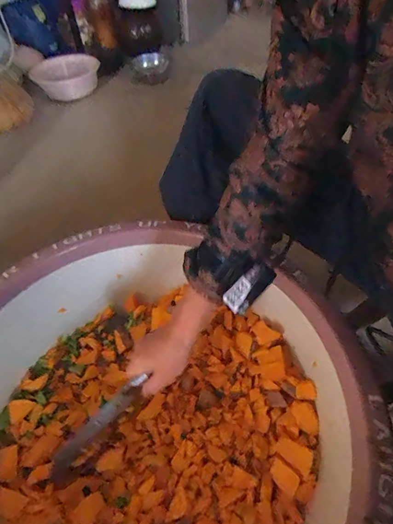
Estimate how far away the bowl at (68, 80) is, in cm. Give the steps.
Edges: (28, 74), (99, 64)
Physical span ≈ 32.1 cm
Apparent span = √((99 - 28)² + (74 - 64)²) = 72 px
Focal length ≈ 330 px
Distance = focal length · physical span / apparent span = 330 · 32.1 / 72 = 147.1 cm
